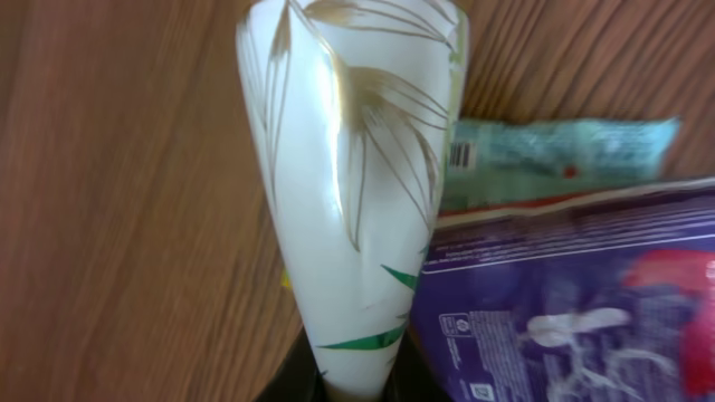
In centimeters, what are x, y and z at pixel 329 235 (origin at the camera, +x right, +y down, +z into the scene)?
(-0.4, 0.6, 6.2)

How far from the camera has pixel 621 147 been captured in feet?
0.544

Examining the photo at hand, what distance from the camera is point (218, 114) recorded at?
246mm

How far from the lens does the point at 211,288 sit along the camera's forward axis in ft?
0.848

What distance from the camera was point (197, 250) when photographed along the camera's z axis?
259 mm

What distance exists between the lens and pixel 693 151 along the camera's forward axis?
0.579 ft

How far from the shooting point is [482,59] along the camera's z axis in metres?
0.199

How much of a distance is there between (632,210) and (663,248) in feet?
0.066

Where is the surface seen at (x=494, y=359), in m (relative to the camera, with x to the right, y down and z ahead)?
(0.070, 0.080, 0.181)

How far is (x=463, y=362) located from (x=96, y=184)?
11.38 inches

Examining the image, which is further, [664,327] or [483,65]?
[483,65]

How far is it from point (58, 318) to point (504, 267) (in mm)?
352

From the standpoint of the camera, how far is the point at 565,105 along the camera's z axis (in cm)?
18.9

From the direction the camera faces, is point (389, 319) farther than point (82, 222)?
No

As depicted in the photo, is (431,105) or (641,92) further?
(641,92)

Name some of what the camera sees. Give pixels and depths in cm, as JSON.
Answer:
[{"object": "purple package", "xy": [581, 292], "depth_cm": 16.8}, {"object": "green packet", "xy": [559, 151], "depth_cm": 17.1}]

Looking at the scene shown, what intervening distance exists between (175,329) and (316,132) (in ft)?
0.881

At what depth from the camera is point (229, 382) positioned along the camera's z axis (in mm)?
260
